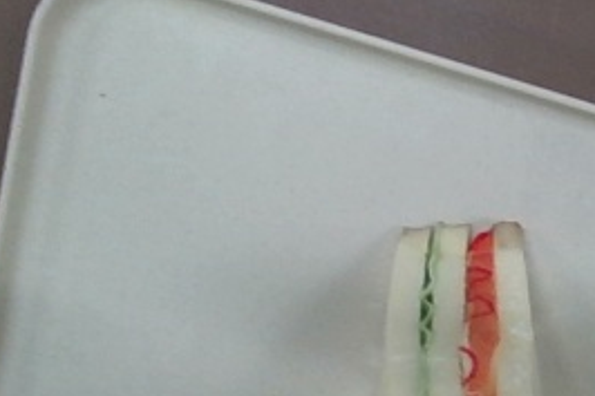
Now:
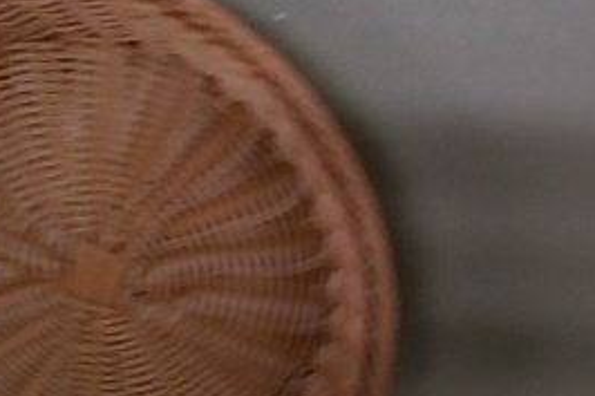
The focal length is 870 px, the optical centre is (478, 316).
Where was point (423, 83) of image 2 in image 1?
out of view
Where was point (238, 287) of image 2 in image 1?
out of view
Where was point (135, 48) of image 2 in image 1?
out of view
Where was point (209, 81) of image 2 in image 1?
out of view
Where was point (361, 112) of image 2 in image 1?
out of view
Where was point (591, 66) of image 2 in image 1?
out of view
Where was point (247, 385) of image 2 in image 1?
out of view
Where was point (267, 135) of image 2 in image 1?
out of view
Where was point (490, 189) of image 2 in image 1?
out of view
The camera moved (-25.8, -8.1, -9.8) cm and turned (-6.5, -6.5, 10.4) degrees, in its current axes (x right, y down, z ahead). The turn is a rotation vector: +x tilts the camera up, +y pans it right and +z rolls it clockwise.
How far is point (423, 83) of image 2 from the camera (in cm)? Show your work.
Same point in image 1: out of view, so can't triangulate
Depth by eye ≈ 39.5 cm
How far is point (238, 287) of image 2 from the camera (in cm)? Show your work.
Same point in image 1: out of view, so can't triangulate
Depth by eye ≈ 41.5 cm
